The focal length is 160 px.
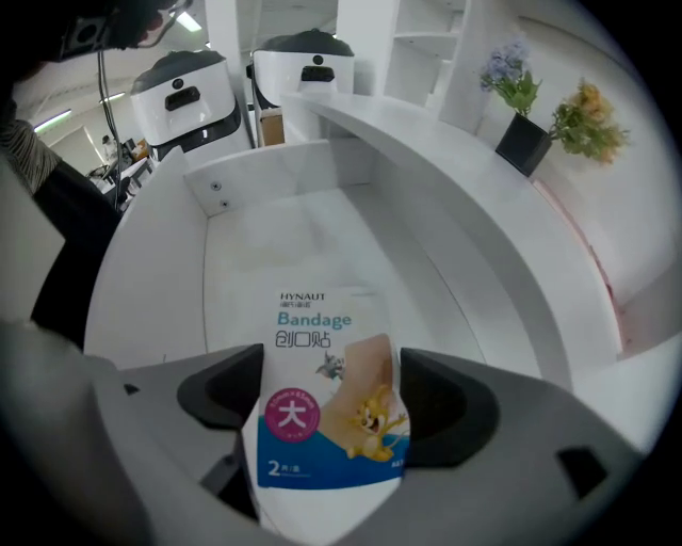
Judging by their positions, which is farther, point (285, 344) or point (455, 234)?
point (455, 234)

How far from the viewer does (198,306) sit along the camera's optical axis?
0.152m

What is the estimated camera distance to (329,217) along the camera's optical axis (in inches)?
8.87

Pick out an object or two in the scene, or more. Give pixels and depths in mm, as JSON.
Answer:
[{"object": "bandage packet", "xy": [319, 352], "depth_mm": 85}]

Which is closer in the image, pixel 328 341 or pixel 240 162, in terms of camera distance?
pixel 328 341

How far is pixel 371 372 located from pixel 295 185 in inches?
9.89

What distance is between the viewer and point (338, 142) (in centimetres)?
18.8

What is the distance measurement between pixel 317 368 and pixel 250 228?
199 mm

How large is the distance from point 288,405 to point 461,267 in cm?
20.9

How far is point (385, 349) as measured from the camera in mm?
87

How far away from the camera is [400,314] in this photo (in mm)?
171

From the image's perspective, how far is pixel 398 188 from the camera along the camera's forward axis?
0.688 ft

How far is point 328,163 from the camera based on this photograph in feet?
0.697

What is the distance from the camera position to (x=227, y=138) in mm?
614

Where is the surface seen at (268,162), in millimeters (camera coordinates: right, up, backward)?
(-87, 147, -180)

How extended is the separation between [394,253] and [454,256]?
74mm

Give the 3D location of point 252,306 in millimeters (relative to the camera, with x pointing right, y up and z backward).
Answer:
(-90, -37, -164)
